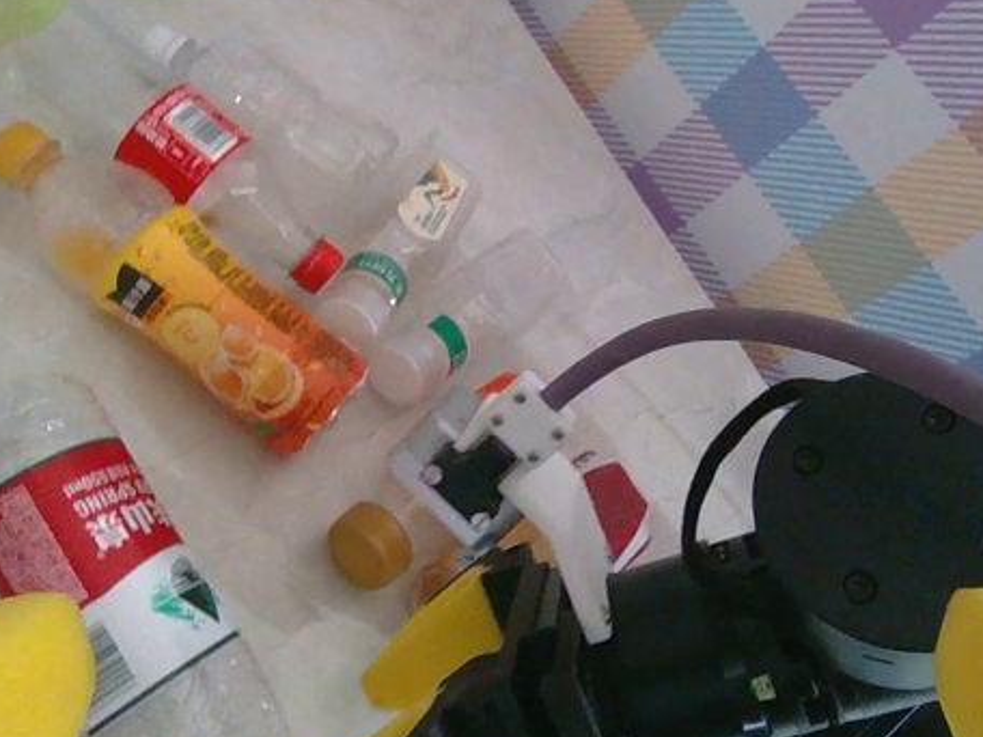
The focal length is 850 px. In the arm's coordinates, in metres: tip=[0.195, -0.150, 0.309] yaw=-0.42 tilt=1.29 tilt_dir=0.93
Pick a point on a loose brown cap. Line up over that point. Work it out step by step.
Loose brown cap: pixel (371, 546)
Where the gripper would land: below the picture
Offset right in the picture ≈ 0.108 m
Offset up in the picture ≈ 0.156 m
Picture right, in the arm's axes = (cos(yaw), sin(yaw)) = (cos(-0.42), sin(-0.42)) = (0.913, -0.408)
Picture up, in the arm's axes = (-sin(yaw), cos(yaw)) = (0.408, 0.913)
Move = offset right × picture right + offset up × picture up = 0.108 × (0.913, -0.408) + 0.156 × (0.408, 0.913) = (0.162, 0.098) m
Goal = tip + move = (0.195, -0.150) + (0.162, 0.098) = (0.357, -0.052) m
Length of the move = √(0.162² + 0.098²) = 0.189 m
Lined up already (within 0.02 m)? 0.189 ≥ 0.02, so no
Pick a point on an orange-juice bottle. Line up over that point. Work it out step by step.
Orange-juice bottle: pixel (227, 326)
Where the gripper would land: below the picture
Offset right in the picture ≈ 0.012 m
Offset up in the picture ≈ 0.231 m
Picture right, in the arm's axes = (cos(yaw), sin(yaw)) = (cos(-0.42), sin(-0.42)) = (0.913, -0.408)
Picture up, in the arm's axes = (-sin(yaw), cos(yaw)) = (0.408, 0.913)
Move = offset right × picture right + offset up × picture up = 0.012 × (0.913, -0.408) + 0.231 × (0.408, 0.913) = (0.105, 0.206) m
Goal = tip + move = (0.195, -0.150) + (0.105, 0.206) = (0.300, 0.056) m
Length of the move = √(0.105² + 0.206²) = 0.231 m
Lined up already (within 0.02 m)? 0.231 ≥ 0.02, so no
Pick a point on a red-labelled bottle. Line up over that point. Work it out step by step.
Red-labelled bottle: pixel (184, 143)
Where the gripper would land: below the picture
Offset right in the picture ≈ -0.038 m
Offset up in the picture ≈ 0.329 m
Picture right, in the arm's axes = (cos(yaw), sin(yaw)) = (cos(-0.42), sin(-0.42)) = (0.913, -0.408)
Picture up, in the arm's axes = (-sin(yaw), cos(yaw)) = (0.408, 0.913)
Move = offset right × picture right + offset up × picture up = -0.038 × (0.913, -0.408) + 0.329 × (0.408, 0.913) = (0.100, 0.316) m
Goal = tip + move = (0.195, -0.150) + (0.100, 0.316) = (0.295, 0.166) m
Length of the move = √(0.100² + 0.316²) = 0.331 m
Lined up already (within 0.02 m)? 0.331 ≥ 0.02, so no
